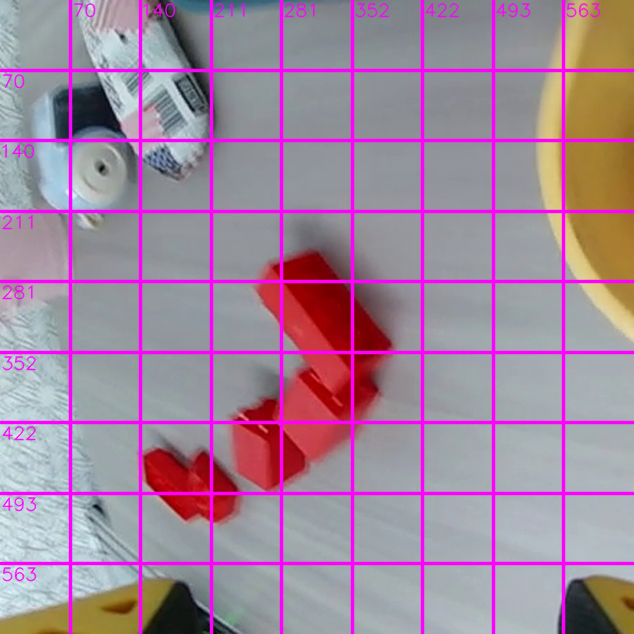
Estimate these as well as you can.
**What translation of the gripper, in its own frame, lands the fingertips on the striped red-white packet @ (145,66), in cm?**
The striped red-white packet @ (145,66) is 14.1 centimeters left, 7.0 centimeters up and 27.6 centimeters forward.

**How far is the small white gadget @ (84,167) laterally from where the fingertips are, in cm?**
Something like 20.2 centimeters left.

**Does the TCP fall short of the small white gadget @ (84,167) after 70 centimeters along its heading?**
no

